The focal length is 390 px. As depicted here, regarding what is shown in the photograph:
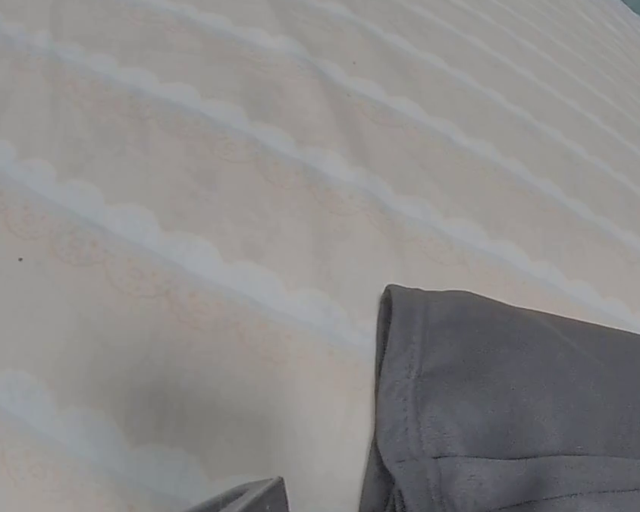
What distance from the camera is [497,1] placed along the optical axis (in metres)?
0.419

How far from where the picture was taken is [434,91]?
270mm

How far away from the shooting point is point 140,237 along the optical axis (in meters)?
0.168

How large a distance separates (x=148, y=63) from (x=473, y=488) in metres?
0.270

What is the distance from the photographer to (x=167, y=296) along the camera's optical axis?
15.8cm

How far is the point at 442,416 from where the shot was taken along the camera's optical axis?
0.464 ft

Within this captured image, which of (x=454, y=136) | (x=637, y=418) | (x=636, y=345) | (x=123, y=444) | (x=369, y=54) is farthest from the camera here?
(x=369, y=54)

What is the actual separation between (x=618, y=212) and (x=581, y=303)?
0.120 metres

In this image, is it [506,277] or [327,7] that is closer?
[506,277]

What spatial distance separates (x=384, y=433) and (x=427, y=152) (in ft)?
0.548

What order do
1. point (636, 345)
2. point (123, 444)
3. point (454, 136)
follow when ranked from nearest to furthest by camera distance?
point (123, 444)
point (636, 345)
point (454, 136)

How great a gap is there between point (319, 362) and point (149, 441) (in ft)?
0.225

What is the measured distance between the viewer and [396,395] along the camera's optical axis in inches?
5.71

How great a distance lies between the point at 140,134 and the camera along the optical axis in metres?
0.196

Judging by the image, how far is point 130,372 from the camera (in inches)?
5.53

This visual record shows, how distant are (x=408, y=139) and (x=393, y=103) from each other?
3.3 centimetres

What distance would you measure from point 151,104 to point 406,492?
0.216 m

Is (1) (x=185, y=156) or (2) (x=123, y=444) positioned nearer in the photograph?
(2) (x=123, y=444)

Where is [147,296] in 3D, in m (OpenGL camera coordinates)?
(-0.067, -0.014, -0.156)

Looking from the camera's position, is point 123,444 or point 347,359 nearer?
point 123,444

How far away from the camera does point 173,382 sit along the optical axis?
142mm

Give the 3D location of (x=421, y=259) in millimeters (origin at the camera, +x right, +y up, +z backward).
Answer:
(49, -2, -191)

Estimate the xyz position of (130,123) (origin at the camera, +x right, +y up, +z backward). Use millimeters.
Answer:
(-97, 65, -199)
